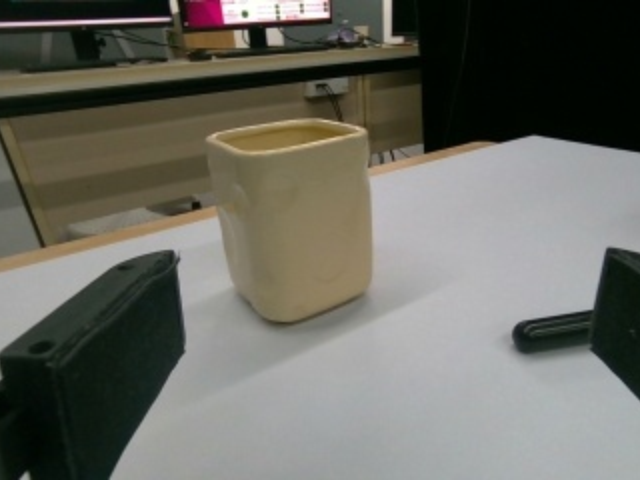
**what is distance of point (x=555, y=427) to the camera**
Estimated at 0.183 metres.

**Is point (x=255, y=311) set back farther from the camera than the brush at (x=551, y=331)? Reply YES or NO.**
YES

**Is point (x=13, y=289) more remote from the camera than point (x=527, y=351)? Reply YES or NO.**
YES

**Which object has the greater depth, point (x=317, y=307) or point (x=9, y=243)?**
Point (x=9, y=243) is farther.

**Could you work out the distance between the brush at (x=551, y=331) and point (x=255, y=311)?**
It comes to 0.178 metres.

**Any idea how far point (x=9, y=243) is from point (x=245, y=233)?**
Roughly 1.315 metres in a straight line.

